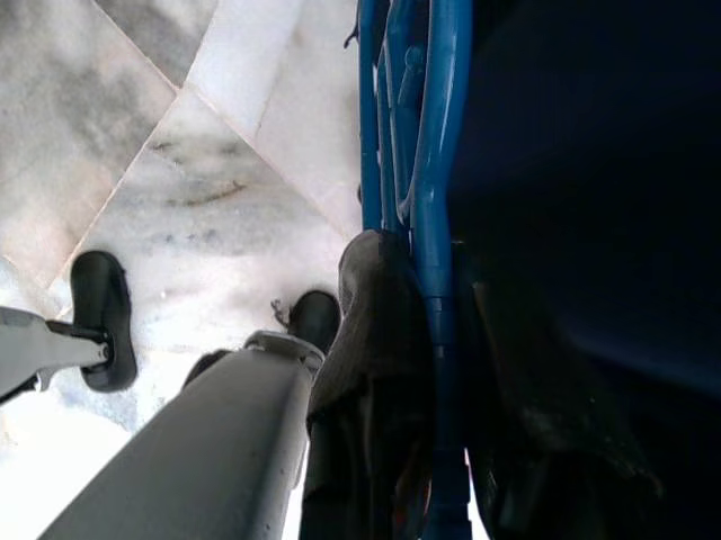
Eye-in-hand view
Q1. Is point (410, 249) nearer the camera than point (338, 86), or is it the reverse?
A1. point (410, 249)

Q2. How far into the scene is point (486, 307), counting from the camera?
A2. 0.067 m

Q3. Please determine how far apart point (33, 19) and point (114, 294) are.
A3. 0.390 m

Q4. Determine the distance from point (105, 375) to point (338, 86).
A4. 0.501 m

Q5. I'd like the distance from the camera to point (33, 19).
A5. 0.622 m

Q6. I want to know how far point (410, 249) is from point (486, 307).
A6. 0.023 m

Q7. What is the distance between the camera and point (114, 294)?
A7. 0.621 m

